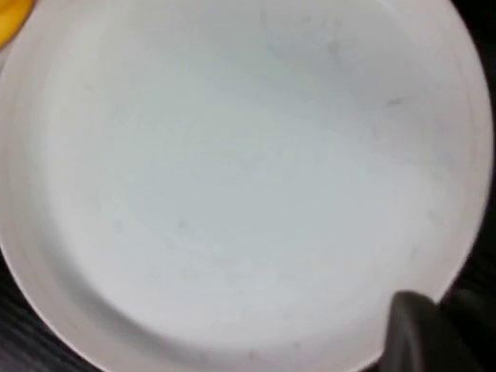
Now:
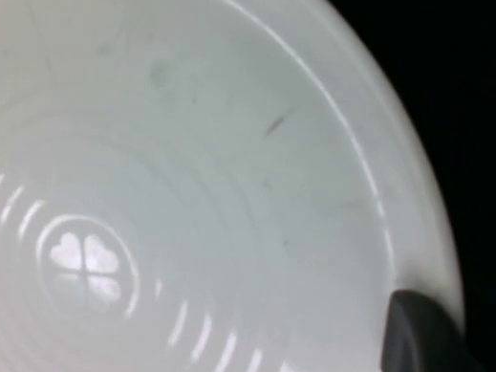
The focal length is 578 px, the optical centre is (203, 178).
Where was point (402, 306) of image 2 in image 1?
on the gripper
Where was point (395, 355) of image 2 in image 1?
on the gripper
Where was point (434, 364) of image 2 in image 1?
on the gripper
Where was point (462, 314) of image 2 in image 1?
on the gripper
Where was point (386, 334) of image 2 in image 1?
on the gripper
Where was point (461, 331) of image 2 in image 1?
on the gripper
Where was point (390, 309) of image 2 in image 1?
on the gripper
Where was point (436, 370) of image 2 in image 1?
on the gripper
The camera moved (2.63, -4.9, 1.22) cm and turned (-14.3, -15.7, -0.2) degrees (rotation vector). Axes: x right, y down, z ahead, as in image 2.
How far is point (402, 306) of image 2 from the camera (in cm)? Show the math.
Match in image 1: it moves with the camera, so can't triangulate
Depth ≈ 10.9 cm
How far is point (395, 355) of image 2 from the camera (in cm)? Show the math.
Match in image 1: it moves with the camera, so can't triangulate
Depth ≈ 11.1 cm
